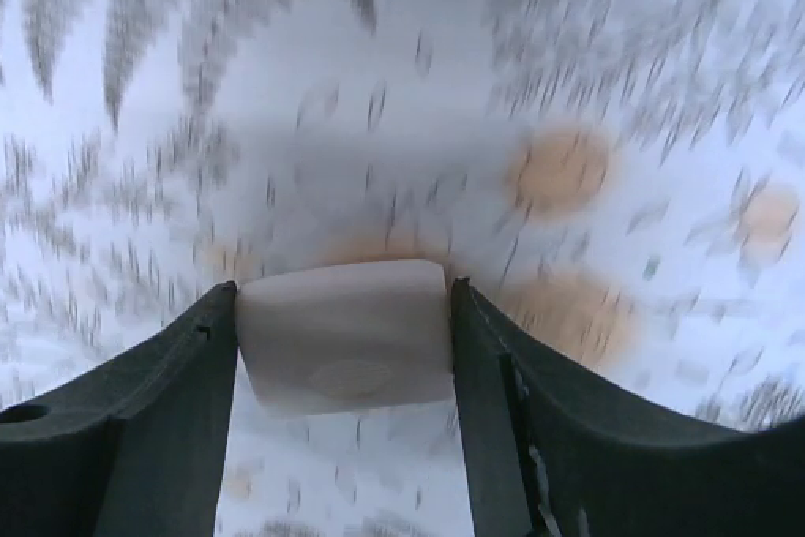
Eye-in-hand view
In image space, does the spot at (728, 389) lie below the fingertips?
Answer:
yes
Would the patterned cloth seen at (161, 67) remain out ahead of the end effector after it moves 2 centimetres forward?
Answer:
yes
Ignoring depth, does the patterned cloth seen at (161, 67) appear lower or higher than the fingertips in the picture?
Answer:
higher
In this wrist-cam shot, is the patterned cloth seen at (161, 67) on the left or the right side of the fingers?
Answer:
left
